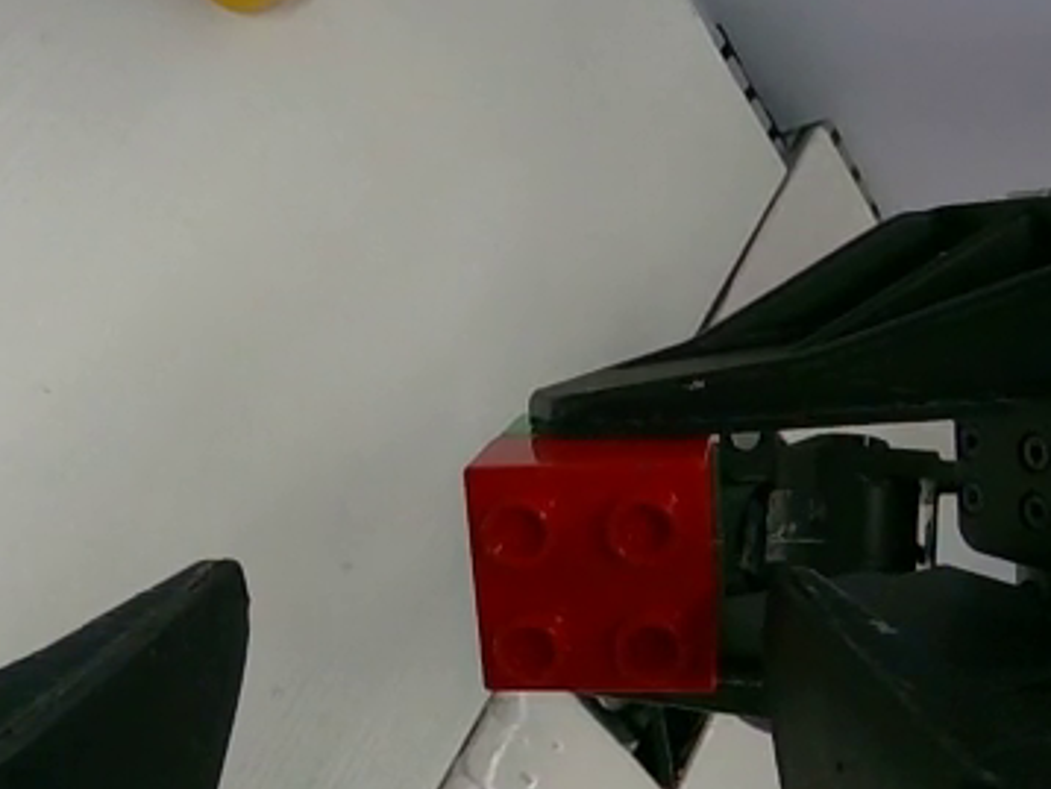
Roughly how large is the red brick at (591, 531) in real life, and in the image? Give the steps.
Real size ≈ 3.4 cm
Edge pixels: (591, 441), (591, 693)
Size in pixels = 693 − 441 = 252 px
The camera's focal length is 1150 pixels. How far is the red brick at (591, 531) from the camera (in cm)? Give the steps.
Distance from the camera = focal length × real size ÷ size in pixels = 1150 × 3.4 ÷ 252 = 15.5 cm
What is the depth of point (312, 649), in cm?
42.9
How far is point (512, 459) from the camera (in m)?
0.152
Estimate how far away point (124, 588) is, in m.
0.380
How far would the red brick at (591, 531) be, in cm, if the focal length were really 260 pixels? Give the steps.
Distance from the camera = focal length × real size ÷ size in pixels = 260 × 3.4 ÷ 252 = 3.5 cm
